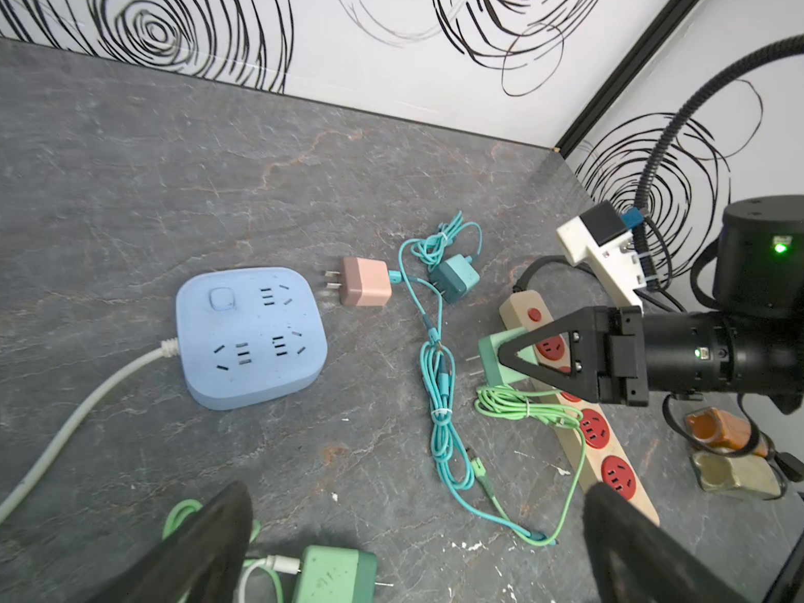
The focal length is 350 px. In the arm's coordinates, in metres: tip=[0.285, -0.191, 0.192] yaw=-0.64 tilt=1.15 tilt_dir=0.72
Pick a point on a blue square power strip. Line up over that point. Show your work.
Blue square power strip: at (249, 325)
Going straight down, the gripper lands at: (304, 539)
Offset right in the picture ~ -0.069 m
Offset up in the picture ~ 0.123 m
Picture right, in the arm's axes = (cos(yaw), sin(yaw)) = (cos(-0.64), sin(-0.64)) = (0.802, -0.597)
Picture up, in the arm's axes = (-sin(yaw), cos(yaw)) = (0.597, 0.802)
Move = offset right * picture right + offset up * picture up = -0.069 * (0.802, -0.597) + 0.123 * (0.597, 0.802) = (0.018, 0.140) m
New position = tip + move = (0.285, -0.191) + (0.018, 0.140) = (0.303, -0.051) m
Distance to move = sqrt(0.018**2 + 0.140**2) = 0.141 m
Already lined up (within 0.02 m)? 0.141 >= 0.02, so no
